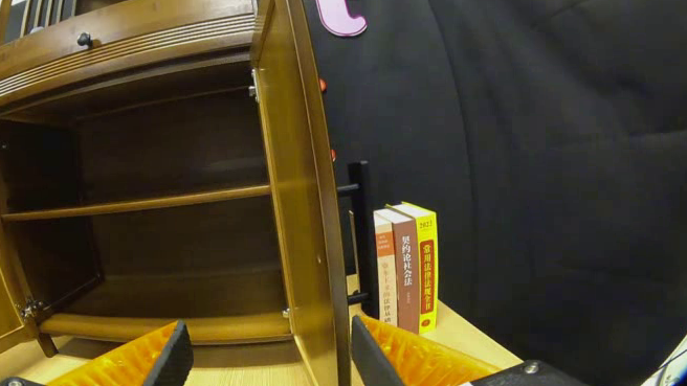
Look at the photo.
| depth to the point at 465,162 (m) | 1.07 |
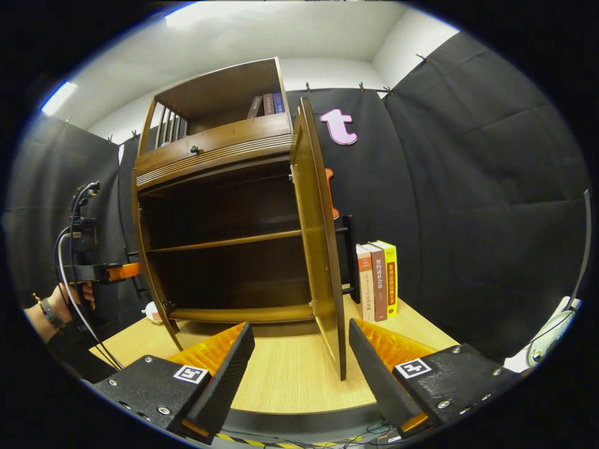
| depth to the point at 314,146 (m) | 0.21 |
